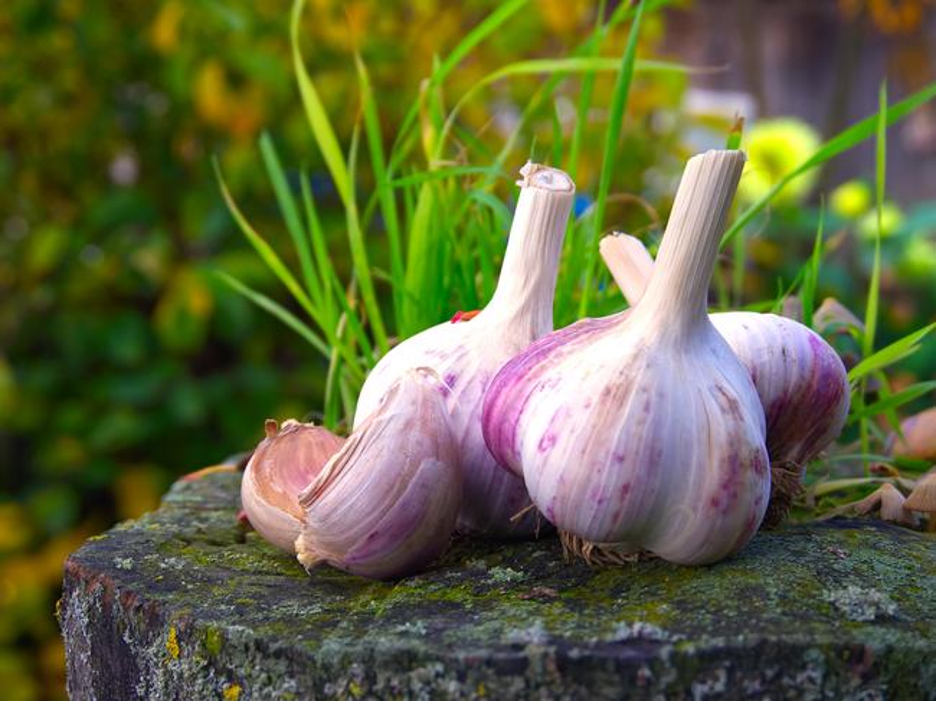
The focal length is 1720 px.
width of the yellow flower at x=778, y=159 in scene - 54mm
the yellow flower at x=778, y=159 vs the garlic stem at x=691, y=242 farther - the yellow flower
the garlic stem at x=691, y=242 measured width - 11mm
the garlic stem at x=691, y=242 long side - 36mm
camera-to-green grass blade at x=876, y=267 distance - 406mm
